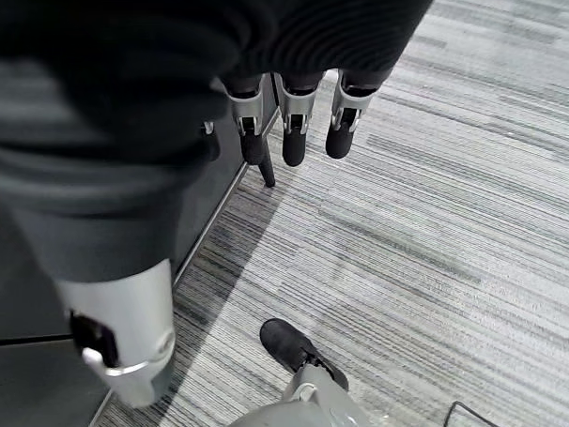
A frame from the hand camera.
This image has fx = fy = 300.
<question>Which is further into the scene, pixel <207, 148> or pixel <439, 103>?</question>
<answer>Pixel <439, 103></answer>
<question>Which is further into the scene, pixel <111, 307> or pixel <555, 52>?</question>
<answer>Pixel <555, 52></answer>
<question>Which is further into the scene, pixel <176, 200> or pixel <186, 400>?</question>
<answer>Pixel <186, 400></answer>
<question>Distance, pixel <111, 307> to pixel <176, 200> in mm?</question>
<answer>31 mm</answer>
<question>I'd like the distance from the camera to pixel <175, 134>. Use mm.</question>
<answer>61 mm</answer>
